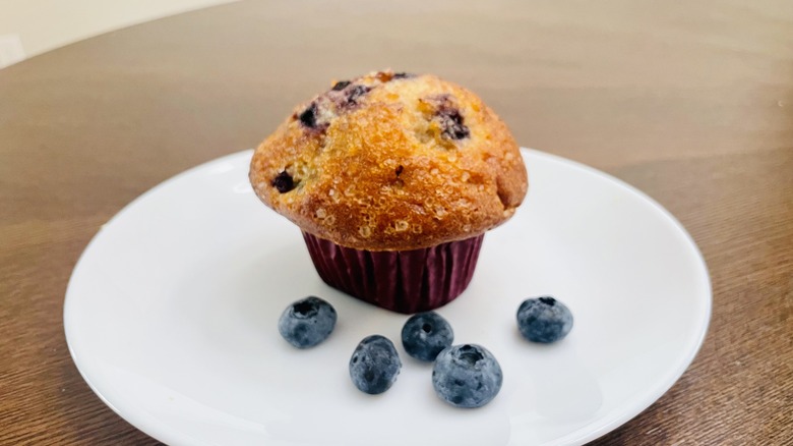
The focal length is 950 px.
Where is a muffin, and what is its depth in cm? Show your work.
Pixel: (392, 184)
Endpoints: (252, 162), (519, 205)
Span in pixels = sqrt((519 - 252)**2 + (205 - 162)**2) = 270 px
Real span ~ 8.2 cm
Depth = focal length * real span / span in pixels = 950 * 8.2 / 270 = 28.9 cm
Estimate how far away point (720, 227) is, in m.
0.339
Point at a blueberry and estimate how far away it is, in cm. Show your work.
Pixel: (467, 376)
Endpoints: (432, 371), (502, 381)
Span in pixels = sqrt((502 - 432)**2 + (381 - 371)**2) = 71 px
Real span ~ 1.9 cm
Depth = focal length * real span / span in pixels = 950 * 1.9 / 71 = 25.4 cm
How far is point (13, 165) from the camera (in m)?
0.393
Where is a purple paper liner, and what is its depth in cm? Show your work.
Pixel: (399, 273)
Endpoints: (317, 269), (472, 275)
Span in pixels = sqrt((472 - 317)**2 + (275 - 269)**2) = 155 px
Real span ~ 4.9 cm
Depth = focal length * real span / span in pixels = 950 * 4.9 / 155 = 30.0 cm
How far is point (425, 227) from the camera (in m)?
0.277
